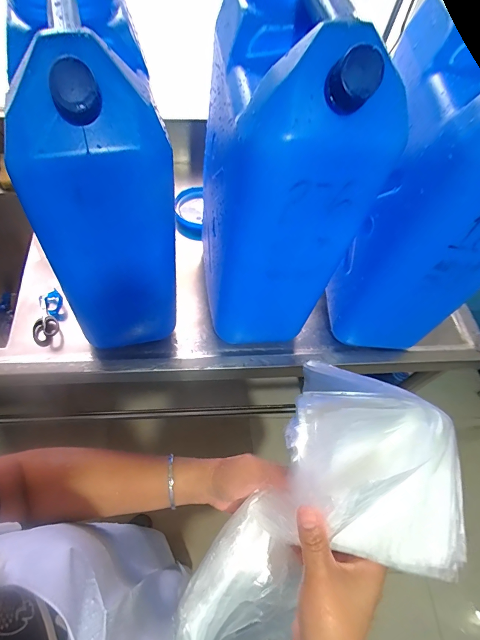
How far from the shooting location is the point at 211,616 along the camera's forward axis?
289 mm

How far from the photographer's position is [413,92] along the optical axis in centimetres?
52.0

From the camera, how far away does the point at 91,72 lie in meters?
0.298

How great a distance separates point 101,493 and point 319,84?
1.418 feet

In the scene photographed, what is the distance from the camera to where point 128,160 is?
37.1 cm

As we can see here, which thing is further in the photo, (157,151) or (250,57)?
(250,57)

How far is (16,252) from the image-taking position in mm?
1032

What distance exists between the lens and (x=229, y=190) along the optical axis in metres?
0.444

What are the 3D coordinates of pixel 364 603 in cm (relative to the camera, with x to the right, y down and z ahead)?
(9.0, 20.7, 22.9)

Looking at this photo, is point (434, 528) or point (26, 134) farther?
point (26, 134)

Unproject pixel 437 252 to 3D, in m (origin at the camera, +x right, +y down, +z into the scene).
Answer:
(0.244, -0.076, 0.491)

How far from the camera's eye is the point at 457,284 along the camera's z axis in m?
0.527

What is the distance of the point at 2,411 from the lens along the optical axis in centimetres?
80.5

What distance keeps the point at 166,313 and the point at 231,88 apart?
0.316 m

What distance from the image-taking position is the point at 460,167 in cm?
42.1

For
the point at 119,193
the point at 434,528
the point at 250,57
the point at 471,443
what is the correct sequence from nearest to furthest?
the point at 434,528 < the point at 119,193 < the point at 250,57 < the point at 471,443

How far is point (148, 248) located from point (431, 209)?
0.358 metres

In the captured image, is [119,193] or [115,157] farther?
[119,193]

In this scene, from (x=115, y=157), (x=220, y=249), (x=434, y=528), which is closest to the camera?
(x=434, y=528)

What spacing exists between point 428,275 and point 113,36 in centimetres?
48.6

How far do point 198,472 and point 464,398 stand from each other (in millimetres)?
1695

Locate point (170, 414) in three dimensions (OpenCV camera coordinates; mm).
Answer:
(-188, 256, 855)

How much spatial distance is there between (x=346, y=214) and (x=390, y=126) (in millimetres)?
84
